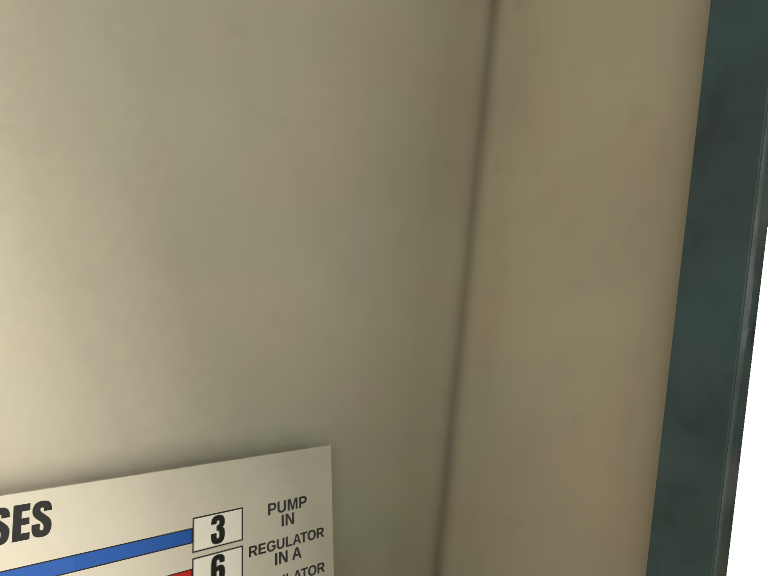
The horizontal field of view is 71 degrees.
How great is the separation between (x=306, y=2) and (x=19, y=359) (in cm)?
40.1

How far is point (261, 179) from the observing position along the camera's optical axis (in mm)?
502

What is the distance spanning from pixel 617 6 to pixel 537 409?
0.43 metres

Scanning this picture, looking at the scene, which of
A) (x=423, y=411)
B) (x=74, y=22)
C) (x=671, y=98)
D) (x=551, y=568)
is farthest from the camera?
(x=423, y=411)

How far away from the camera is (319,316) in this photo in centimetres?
55.5

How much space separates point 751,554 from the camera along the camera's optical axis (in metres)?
0.43

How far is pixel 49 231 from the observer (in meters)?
0.40

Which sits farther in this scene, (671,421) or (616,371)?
(616,371)

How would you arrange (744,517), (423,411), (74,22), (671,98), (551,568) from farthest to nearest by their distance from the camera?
(423,411) > (551,568) > (671,98) > (744,517) > (74,22)

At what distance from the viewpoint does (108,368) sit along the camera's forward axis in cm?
43.3

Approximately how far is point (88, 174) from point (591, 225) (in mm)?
469

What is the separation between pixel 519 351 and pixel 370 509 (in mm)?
253

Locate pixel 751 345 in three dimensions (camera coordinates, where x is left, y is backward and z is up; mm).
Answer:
(-297, -431, -46)

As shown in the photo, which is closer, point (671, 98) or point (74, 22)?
point (74, 22)

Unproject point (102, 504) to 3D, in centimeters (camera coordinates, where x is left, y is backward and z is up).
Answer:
(21.3, -40.5, -16.4)

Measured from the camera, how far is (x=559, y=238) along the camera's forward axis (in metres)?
0.59

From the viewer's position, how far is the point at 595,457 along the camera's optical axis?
541 mm

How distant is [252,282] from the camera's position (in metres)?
0.51

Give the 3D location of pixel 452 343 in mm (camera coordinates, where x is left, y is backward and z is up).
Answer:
(-88, -684, -71)

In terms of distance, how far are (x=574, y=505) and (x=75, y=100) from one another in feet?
1.93

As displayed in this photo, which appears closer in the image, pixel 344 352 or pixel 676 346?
pixel 676 346

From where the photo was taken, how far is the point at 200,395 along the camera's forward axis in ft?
1.58

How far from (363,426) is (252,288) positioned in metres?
0.21
